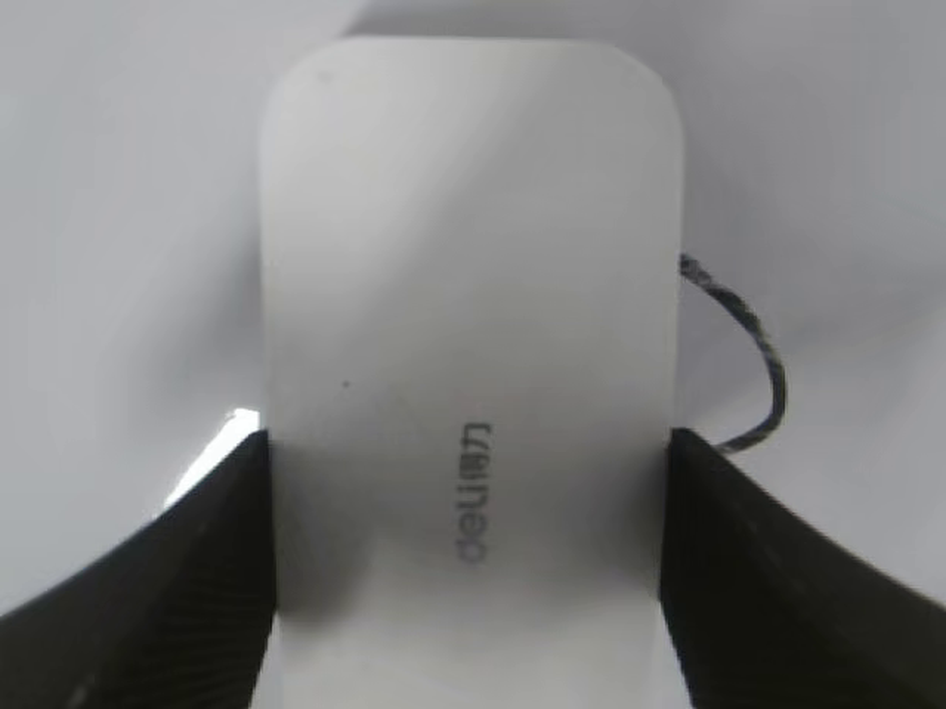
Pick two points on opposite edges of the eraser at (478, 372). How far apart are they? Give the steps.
Real size: about 5.9 cm
Endpoints: (269, 372), (674, 372)
Apparent size = 674 - 269 = 405 px
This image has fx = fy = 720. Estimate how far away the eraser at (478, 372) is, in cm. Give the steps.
Distance from the camera = focal length * real size / apparent size = 720 * 5.9 / 405 = 10.5 cm
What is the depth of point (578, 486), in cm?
10.7
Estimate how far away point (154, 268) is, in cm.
14.8
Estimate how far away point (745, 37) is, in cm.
14.7
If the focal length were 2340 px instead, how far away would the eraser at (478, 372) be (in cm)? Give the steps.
Distance from the camera = focal length * real size / apparent size = 2340 * 5.9 / 405 = 34.1 cm
